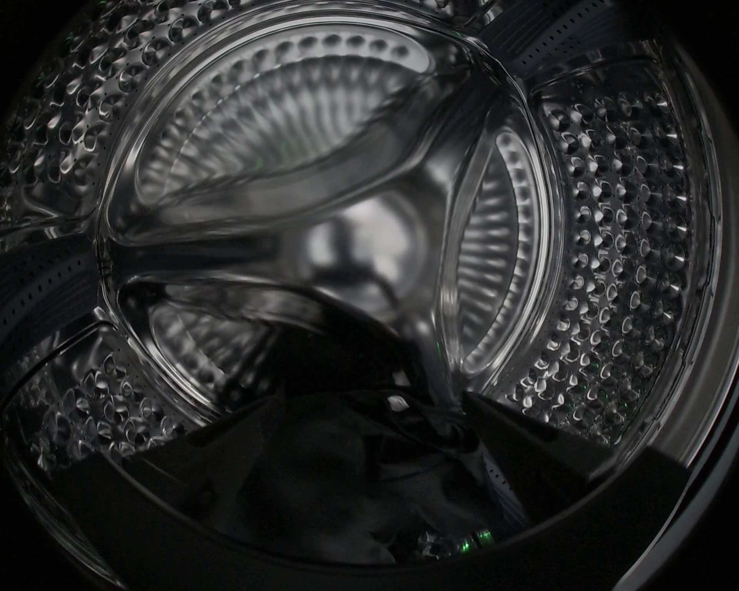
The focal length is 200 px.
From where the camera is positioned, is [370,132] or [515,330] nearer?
[370,132]

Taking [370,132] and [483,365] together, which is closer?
[370,132]

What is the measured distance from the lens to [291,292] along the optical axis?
128 mm

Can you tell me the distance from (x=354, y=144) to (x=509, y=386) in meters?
0.310

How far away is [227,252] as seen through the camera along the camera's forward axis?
4.51 inches

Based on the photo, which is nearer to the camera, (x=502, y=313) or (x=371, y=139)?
(x=371, y=139)

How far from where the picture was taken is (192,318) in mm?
135

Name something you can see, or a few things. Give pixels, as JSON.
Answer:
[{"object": "dark garment", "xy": [331, 476]}]

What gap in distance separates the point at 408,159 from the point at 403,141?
0.015m

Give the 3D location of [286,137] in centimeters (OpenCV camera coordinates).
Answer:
(-5.4, -10.4, 10.5)

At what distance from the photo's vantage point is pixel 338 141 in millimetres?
106

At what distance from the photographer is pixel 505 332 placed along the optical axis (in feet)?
0.717

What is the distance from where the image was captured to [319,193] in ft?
0.348

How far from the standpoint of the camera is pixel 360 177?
10.6 centimetres

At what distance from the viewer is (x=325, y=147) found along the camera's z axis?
0.346 feet

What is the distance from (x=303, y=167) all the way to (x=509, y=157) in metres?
0.203

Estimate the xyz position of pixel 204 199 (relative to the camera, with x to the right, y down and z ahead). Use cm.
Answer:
(-11.2, -6.5, 10.4)

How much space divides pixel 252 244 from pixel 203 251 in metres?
0.043
